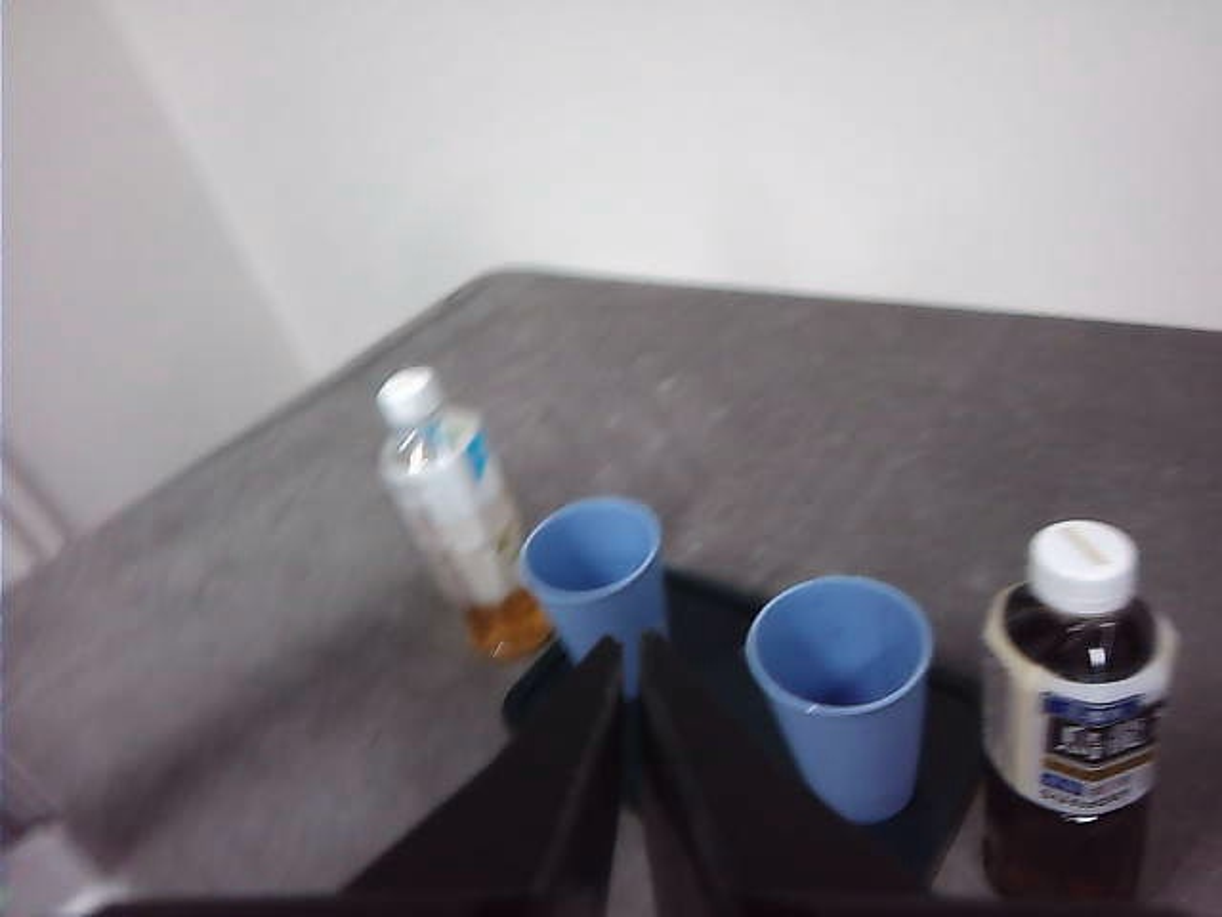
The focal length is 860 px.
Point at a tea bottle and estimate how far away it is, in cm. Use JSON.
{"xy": [1077, 705], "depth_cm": 29.7}
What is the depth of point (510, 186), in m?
1.074
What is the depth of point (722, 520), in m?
0.658
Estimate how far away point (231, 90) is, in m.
1.264
